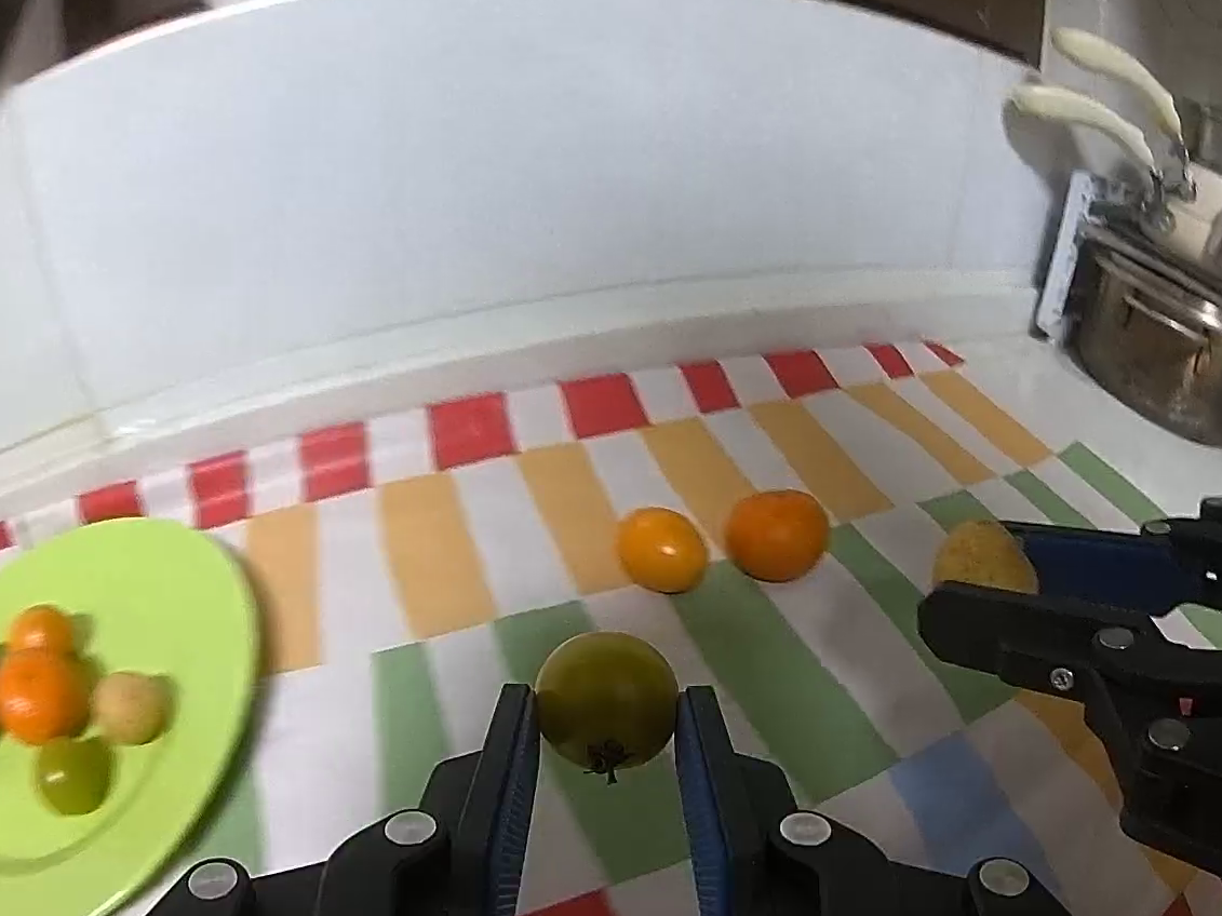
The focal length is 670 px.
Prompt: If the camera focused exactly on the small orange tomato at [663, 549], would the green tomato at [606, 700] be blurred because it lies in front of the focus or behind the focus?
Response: In front of the focus.

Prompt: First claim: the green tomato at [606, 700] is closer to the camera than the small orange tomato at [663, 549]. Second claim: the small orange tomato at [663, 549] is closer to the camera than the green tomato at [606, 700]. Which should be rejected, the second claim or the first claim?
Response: The second claim.

